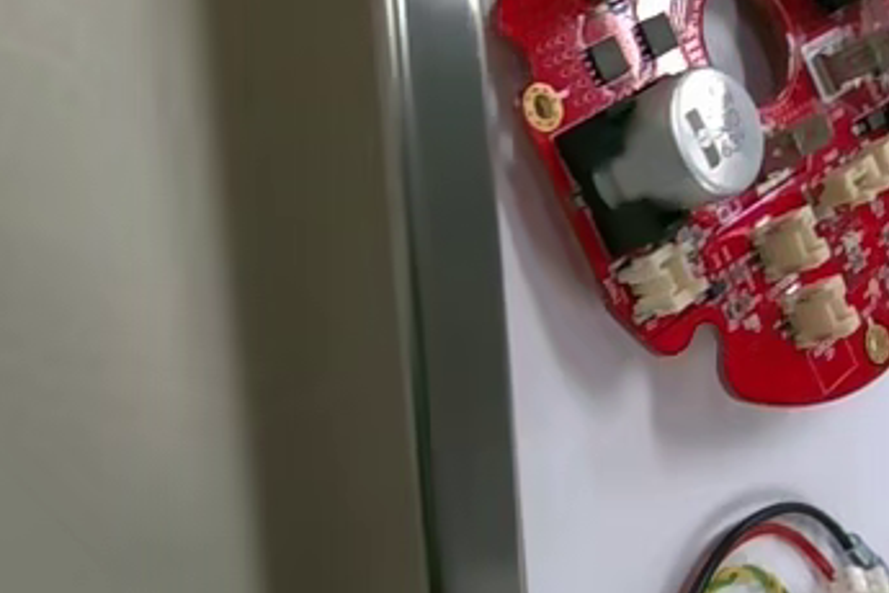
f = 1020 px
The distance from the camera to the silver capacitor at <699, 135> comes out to 12.5 centimeters.
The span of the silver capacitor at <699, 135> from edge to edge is 2.1 centimeters.
